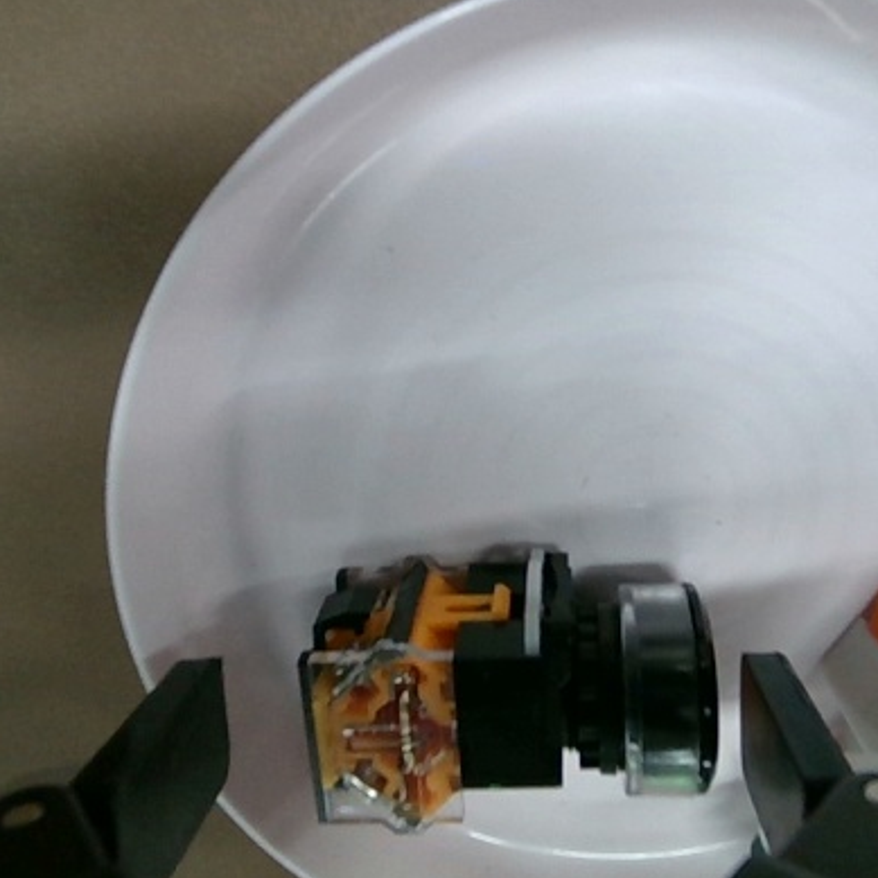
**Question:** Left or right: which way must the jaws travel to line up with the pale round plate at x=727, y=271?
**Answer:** Looks like right.

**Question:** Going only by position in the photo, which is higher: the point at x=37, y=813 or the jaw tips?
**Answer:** The jaw tips are higher in the photo.

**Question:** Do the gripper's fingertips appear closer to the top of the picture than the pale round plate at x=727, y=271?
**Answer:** No.

